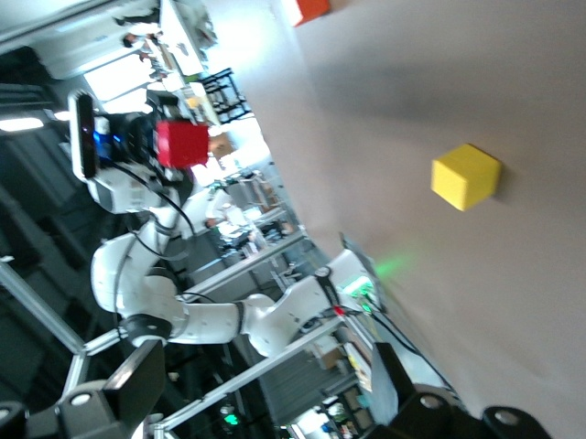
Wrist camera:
the red block at 181,141 relative to the jaws, all three axes please
[A] left: 5.1 inches, up: 5.0 inches and forward: 11.8 inches
[B] left: 5.1 inches, down: 5.0 inches and forward: 11.8 inches
[C] right: 5.1 inches, up: 5.0 inches and forward: 11.8 inches
[D] right: 5.1 inches, down: 5.0 inches and forward: 11.8 inches
[A]

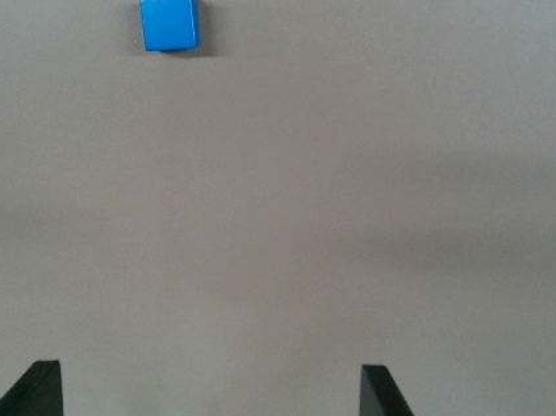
the deep-blue cube relative to the jaws, all three axes please
[A] right: 2.5 inches, down: 7.5 inches and forward: 13.6 inches
[B] left: 2.5 inches, down: 7.5 inches and forward: 13.6 inches
[C] right: 2.5 inches, up: 7.5 inches and forward: 13.6 inches
[D] left: 2.5 inches, up: 7.5 inches and forward: 13.6 inches
[D]

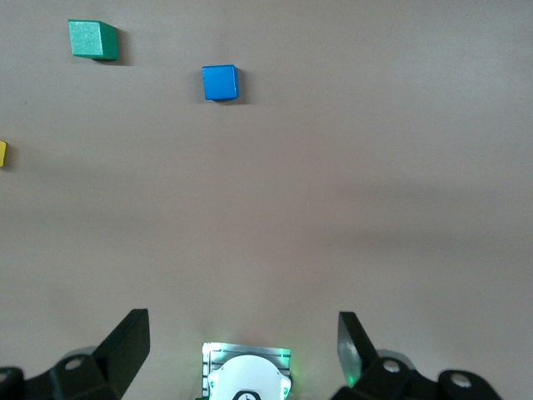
the deep-blue cube relative to the jaws, all three axes please
[A] right: 2.3 inches, down: 8.2 inches and forward: 14.2 inches
[B] right: 2.3 inches, up: 8.2 inches and forward: 14.2 inches
[C] left: 2.3 inches, up: 8.2 inches and forward: 14.2 inches
[D] left: 2.3 inches, down: 8.2 inches and forward: 14.2 inches
[C]

